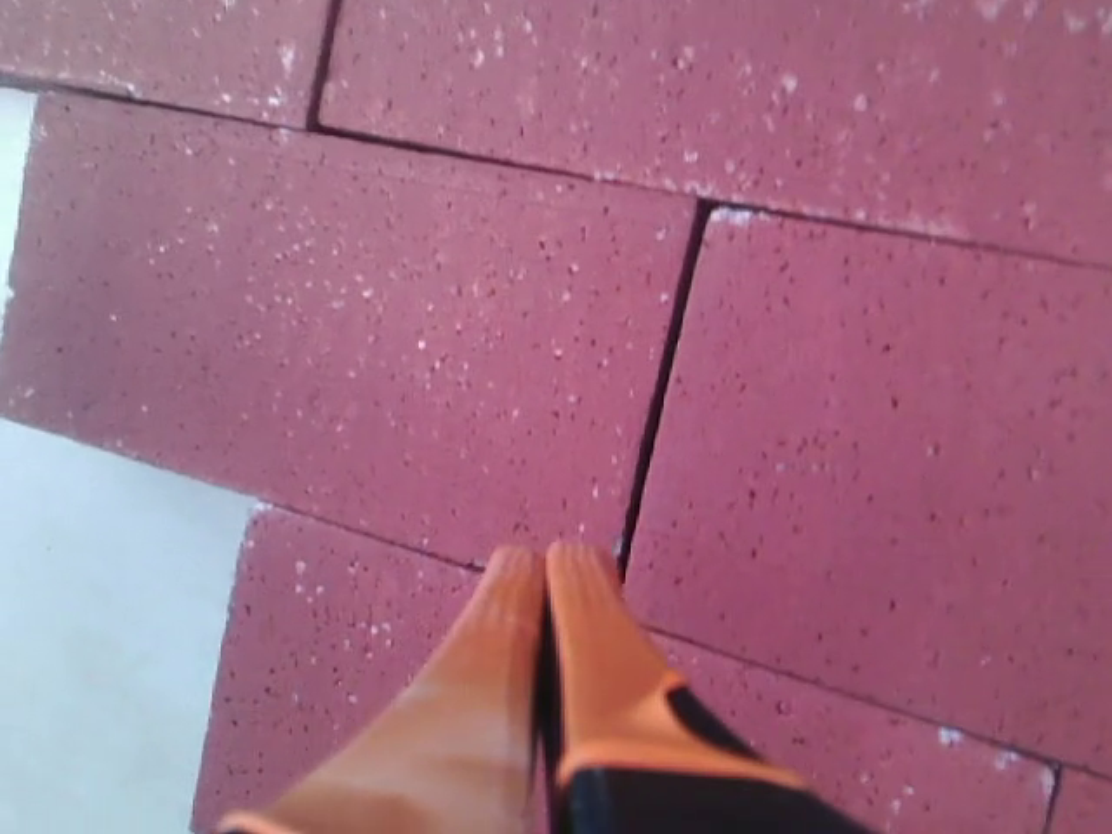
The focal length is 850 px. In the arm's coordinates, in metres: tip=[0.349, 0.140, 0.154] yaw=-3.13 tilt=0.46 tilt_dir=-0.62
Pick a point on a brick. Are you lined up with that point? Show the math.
Brick: at (400, 346)
Where the gripper would land: (708, 465)
Offset right in the image ≈ -0.095 m
Offset up in the image ≈ 0.029 m
Image right, in the arm's axes = (cos(yaw), sin(yaw)) = (cos(-3.13), sin(-3.13)) = (-1.000, -0.012)
Image up, in the arm's axes = (-sin(yaw), cos(yaw)) = (0.012, -1.000)
Move = offset right × image right + offset up × image up = -0.095 × (-1.000, -0.012) + 0.029 × (0.012, -1.000) = (0.095, -0.028) m
Target = tip + move = (0.349, 0.140) + (0.095, -0.028) = (0.444, 0.112) m
Length of the move = √(0.095² + (-0.028)²) = 0.099 m
Lined up (within 0.02 m)? 0.099 ≥ 0.02, so no
